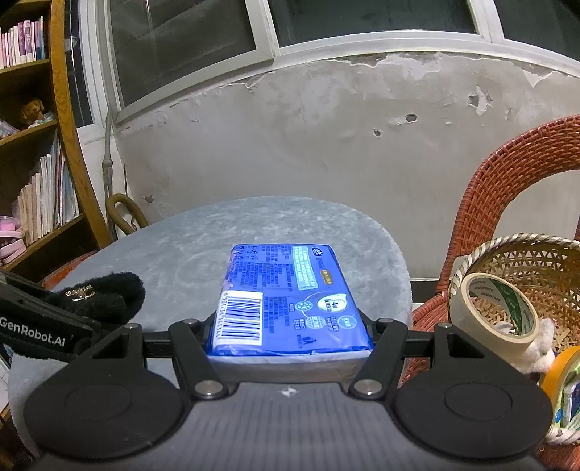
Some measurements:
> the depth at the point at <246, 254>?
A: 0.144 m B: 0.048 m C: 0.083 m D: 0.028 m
A: 0.144 m
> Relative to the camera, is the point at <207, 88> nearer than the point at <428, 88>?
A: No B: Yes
A: No
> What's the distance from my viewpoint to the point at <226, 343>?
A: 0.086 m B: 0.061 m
A: 0.086 m
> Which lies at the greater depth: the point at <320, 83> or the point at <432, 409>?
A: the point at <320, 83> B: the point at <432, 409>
A: the point at <320, 83>
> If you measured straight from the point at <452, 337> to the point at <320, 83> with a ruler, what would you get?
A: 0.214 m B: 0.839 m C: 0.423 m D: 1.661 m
B: 0.839 m
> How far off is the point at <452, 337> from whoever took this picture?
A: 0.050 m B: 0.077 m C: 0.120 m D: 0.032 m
B: 0.077 m
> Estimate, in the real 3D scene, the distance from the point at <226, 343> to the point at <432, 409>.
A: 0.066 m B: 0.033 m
A: 0.066 m
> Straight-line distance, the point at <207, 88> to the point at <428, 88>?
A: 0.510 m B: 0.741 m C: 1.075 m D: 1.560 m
B: 0.741 m
